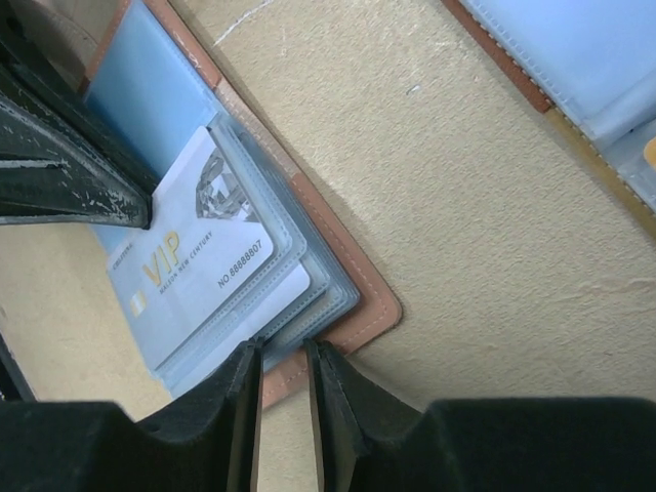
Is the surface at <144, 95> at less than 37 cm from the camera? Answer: Yes.
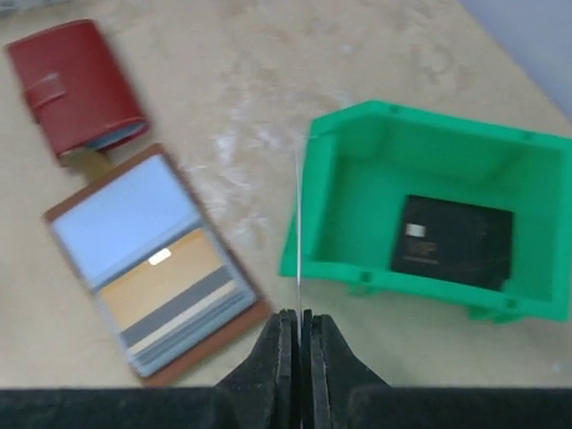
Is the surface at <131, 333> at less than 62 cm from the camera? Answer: Yes.
